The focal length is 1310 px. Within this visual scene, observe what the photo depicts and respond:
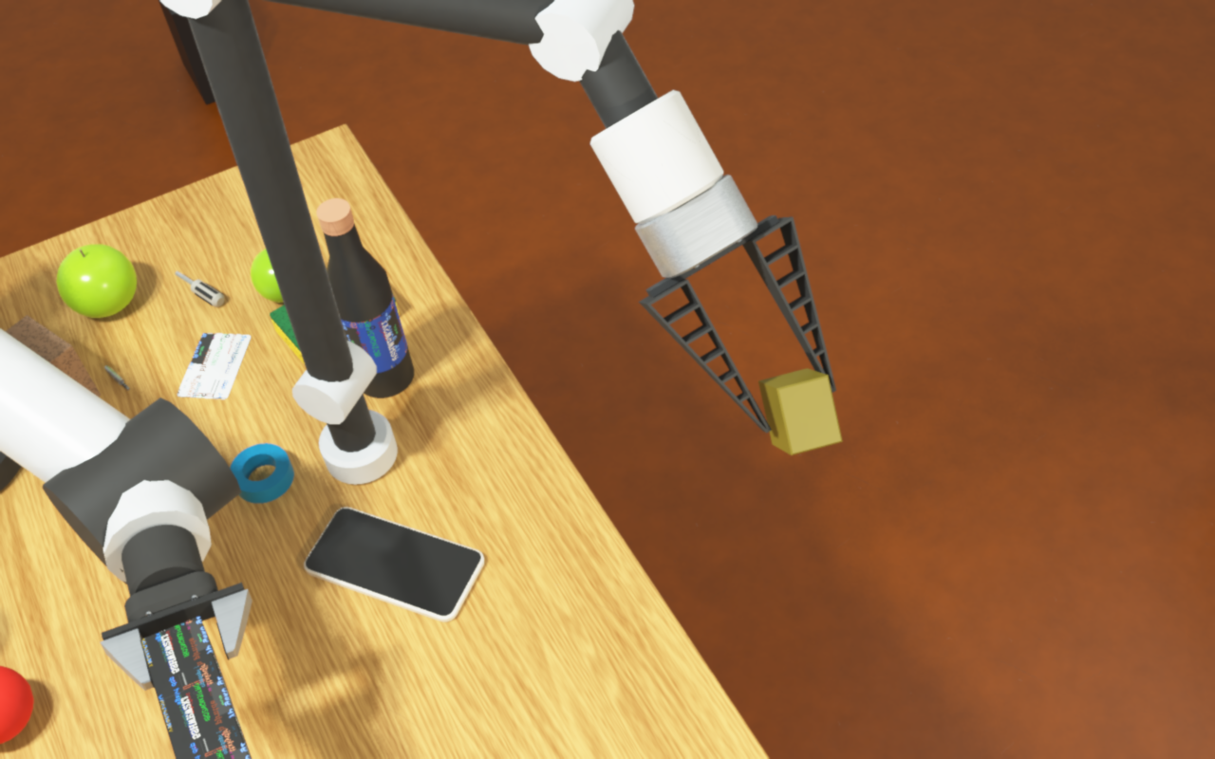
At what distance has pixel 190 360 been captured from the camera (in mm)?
1370

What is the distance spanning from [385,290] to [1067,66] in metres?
2.01

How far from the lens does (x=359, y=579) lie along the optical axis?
3.863ft

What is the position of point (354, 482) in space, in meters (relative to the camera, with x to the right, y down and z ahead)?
(-0.241, 0.098, 1.247)

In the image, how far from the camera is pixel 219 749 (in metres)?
0.88

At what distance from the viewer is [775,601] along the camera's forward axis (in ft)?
6.58

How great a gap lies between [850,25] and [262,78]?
7.251ft

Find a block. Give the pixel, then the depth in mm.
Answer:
[800,411], 907 mm

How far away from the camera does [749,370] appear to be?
2.29 metres

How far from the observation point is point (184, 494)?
41.14 inches

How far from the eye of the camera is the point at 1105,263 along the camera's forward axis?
2.40 metres

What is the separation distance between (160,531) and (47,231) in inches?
73.28

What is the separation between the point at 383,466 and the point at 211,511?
0.660 ft

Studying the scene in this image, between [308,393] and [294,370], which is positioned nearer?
[308,393]

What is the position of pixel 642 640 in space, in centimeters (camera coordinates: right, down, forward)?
(3.0, 22.5, 112.9)

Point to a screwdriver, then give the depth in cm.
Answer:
[204,291], 140.9 cm

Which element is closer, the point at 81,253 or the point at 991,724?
the point at 81,253

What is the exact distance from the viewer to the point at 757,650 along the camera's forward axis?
1.96 m

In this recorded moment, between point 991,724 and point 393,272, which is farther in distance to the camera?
point 991,724
